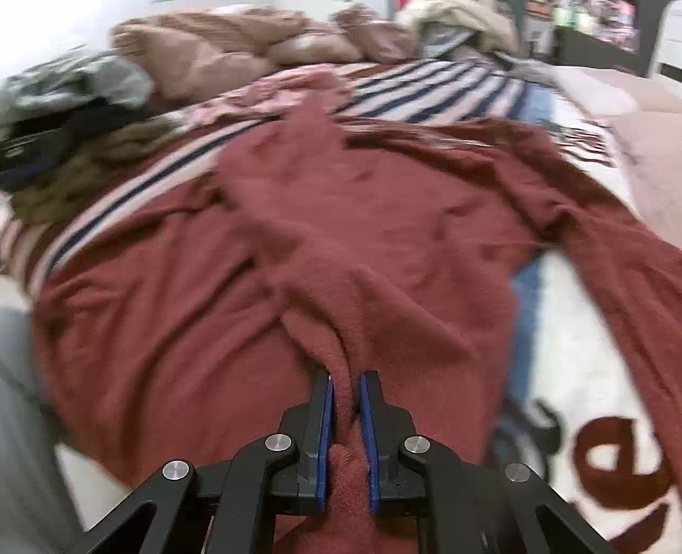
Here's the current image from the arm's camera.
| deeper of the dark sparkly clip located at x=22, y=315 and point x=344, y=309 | not in view |
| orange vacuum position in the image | not in frame |
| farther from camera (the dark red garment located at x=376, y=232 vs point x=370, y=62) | point x=370, y=62 |
